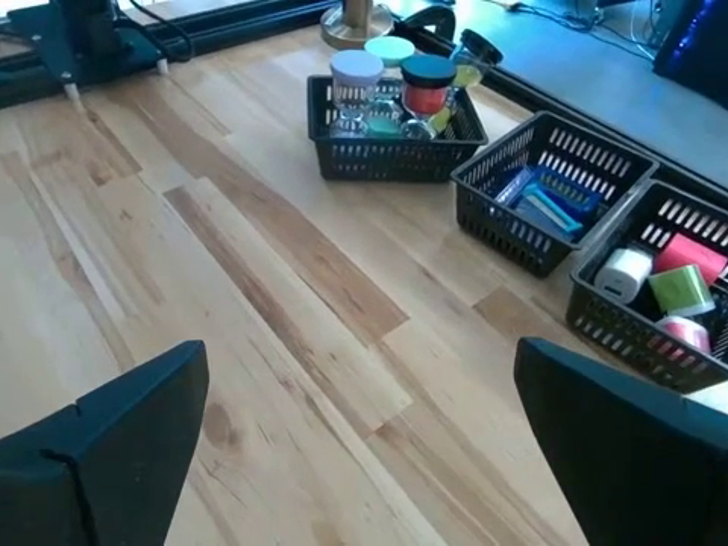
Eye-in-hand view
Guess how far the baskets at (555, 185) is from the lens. 46.5cm
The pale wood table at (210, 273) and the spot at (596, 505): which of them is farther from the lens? the pale wood table at (210, 273)
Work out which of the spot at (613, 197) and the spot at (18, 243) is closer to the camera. the spot at (18, 243)
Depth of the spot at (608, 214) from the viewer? 37.9cm
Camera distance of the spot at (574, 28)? 291.8cm
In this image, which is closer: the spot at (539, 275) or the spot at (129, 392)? the spot at (129, 392)
